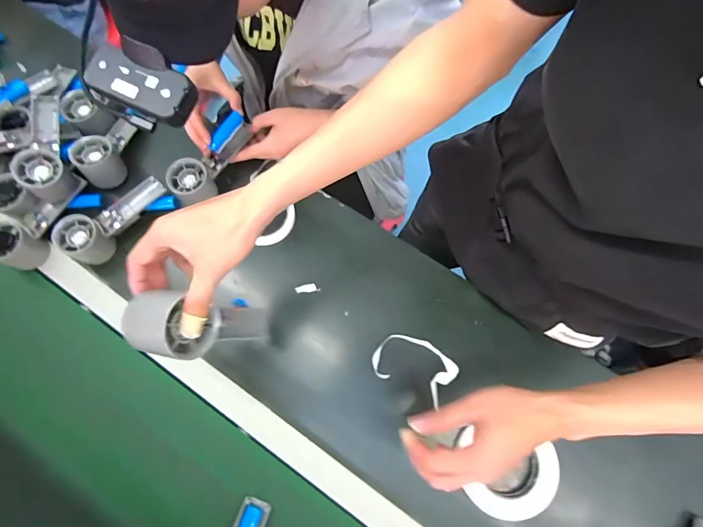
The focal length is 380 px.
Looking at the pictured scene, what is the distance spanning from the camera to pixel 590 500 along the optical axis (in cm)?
49.4

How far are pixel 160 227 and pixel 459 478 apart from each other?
13.10 inches

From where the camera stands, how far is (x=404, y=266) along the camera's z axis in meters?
0.558

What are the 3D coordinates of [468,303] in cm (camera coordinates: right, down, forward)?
(16.8, 5.8, 54.6)

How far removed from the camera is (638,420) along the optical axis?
0.312 meters

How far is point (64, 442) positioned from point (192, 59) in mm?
558

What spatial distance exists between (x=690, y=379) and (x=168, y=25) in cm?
52.8

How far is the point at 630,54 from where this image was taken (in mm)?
204

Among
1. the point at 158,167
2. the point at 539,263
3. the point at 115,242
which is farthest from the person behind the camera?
the point at 158,167

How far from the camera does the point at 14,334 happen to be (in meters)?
0.592

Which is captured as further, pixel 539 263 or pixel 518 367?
pixel 518 367

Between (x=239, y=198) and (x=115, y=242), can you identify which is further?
(x=115, y=242)

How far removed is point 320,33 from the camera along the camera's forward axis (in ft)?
1.539

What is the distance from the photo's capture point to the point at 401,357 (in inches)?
20.53

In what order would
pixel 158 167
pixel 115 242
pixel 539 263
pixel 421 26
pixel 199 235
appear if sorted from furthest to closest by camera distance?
1. pixel 158 167
2. pixel 115 242
3. pixel 421 26
4. pixel 539 263
5. pixel 199 235

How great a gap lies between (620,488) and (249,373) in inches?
20.29

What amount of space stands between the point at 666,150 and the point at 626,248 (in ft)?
0.341

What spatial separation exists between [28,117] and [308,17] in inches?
17.71

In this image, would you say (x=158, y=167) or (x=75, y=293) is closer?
(x=75, y=293)

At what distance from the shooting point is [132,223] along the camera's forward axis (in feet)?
1.890

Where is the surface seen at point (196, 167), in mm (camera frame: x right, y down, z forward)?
(-227, -140, 555)

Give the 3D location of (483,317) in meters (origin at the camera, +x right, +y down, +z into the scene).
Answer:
(0.187, 0.077, 0.538)

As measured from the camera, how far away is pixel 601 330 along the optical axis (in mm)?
439
